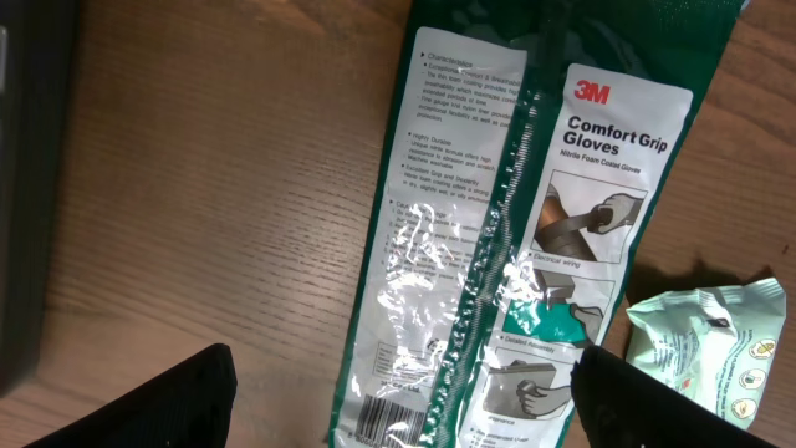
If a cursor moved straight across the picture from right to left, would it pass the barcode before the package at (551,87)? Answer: No.
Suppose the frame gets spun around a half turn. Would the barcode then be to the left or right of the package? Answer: Right.
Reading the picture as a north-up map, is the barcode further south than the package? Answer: Yes.
